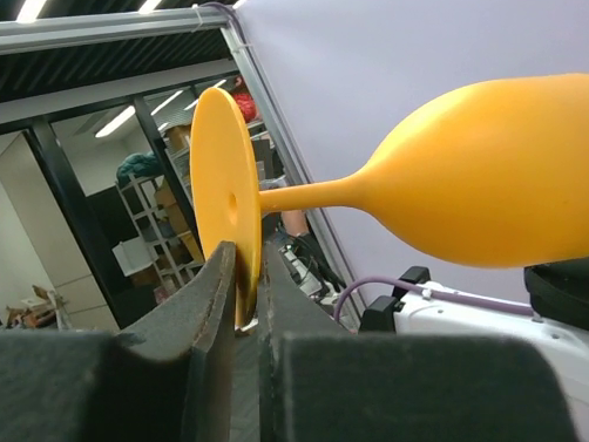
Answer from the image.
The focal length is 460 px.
1. How much distance separates the camera from the spot at <488, 182>? In m, please. Digits only.
0.154
2. How far back from the lens is the spot at <183, 143>? In m, please. Digits only.
4.500
3. Distance of the spot at <555, 333> relative to the spot at <354, 190>? In m, please. Digits only.
0.282
4. Work out how far the spot at <354, 190> is from the camera's viewpoint. In m, please. Digits only.
0.155
5. Given 0.22 m, is the spot at <494, 231> nearer the camera than that?
yes
6. Let me know the depth of the spot at <560, 323>. In m, please. Digits only.
0.353
7. Report the depth value at the spot at <2, 110>. In m, please. Digits only.
3.782
8. Tell me if the spot at <555, 333> is nearer to the camera than 0.2 m.
no
